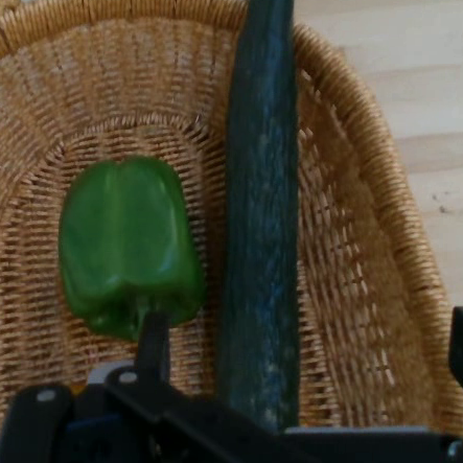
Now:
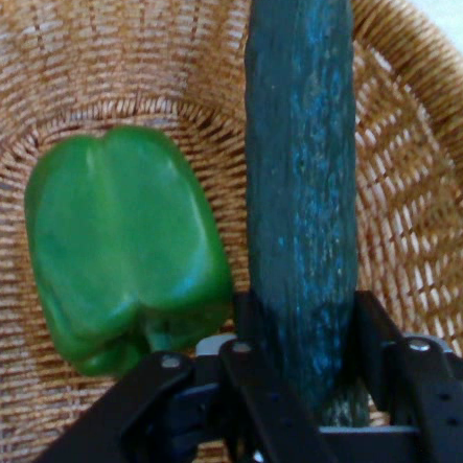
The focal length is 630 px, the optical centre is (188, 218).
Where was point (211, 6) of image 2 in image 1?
[186, 44]
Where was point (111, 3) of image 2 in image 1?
[112, 47]
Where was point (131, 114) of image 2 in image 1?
[132, 126]
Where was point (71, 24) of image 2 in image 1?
[85, 63]
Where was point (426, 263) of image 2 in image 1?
[345, 225]
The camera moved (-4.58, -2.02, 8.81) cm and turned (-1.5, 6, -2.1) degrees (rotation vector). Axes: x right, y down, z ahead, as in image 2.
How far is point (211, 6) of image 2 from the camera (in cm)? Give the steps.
Match in image 1: (186, 44)
Lens distortion: small
Corrected for the turn = (186, 44) rotated by (1.5, -6, 2.1) degrees = (126, 24)
Parallax in x = 126 - 211 = -85 px
Pixels from centre = 126 - 188 = -62 px
Depth = (focal length × move right - pixels from centre × move ahead) / parallax = (630 × (-4.58) - (-62) × 8.81) / (-85) = (-2885.4 - (-546.22)) / (-85) = -2339.18 / (-85) = 27.5 cm
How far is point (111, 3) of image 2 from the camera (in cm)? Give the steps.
Match in image 1: (112, 47)
Lens distortion: small
Corrected for the turn = (112, 47) rotated by (1.5, -6, 2.1) degrees = (50, 22)
Parallax in x = 50 - 111 = -61 px
Pixels from centre = 50 - 188 = -138 px
Depth = (focal length × move right - pixels from centre × move ahead) / parallax = (630 × (-4.58) - (-138) × 8.81) / (-61) = (-2885.4 - (-1215.78)) / (-61) = -1669.62 / (-61) = 27.4 cm
